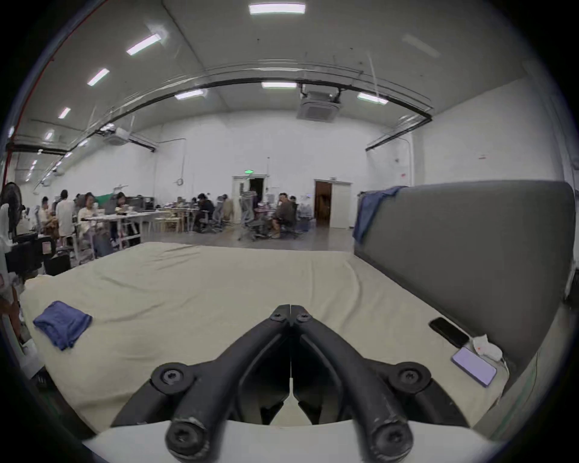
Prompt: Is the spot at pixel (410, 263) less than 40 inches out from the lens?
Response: Yes.

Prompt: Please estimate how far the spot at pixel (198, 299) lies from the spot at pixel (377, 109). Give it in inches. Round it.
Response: About 330 inches.

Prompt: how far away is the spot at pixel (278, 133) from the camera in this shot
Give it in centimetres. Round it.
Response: About 676 centimetres.

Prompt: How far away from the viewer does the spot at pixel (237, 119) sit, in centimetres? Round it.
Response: About 658 centimetres.

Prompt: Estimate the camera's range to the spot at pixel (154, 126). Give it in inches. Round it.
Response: About 248 inches.

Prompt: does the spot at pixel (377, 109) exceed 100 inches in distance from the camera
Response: Yes.

